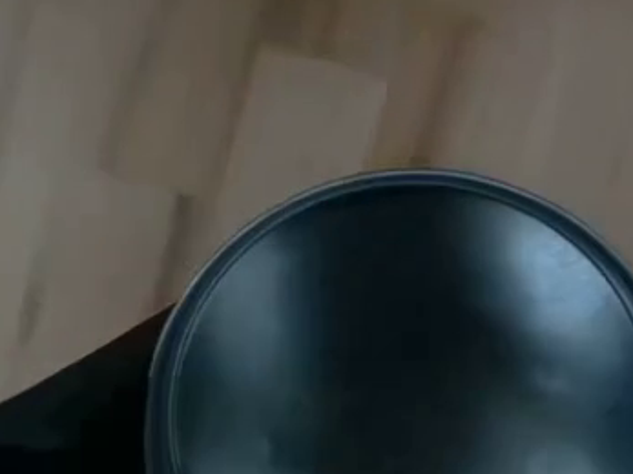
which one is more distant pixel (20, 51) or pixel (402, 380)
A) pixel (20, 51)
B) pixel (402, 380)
A
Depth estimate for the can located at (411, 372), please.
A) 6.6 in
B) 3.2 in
B
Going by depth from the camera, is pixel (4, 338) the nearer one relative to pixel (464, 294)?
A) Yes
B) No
B
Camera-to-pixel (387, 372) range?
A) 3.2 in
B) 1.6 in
A
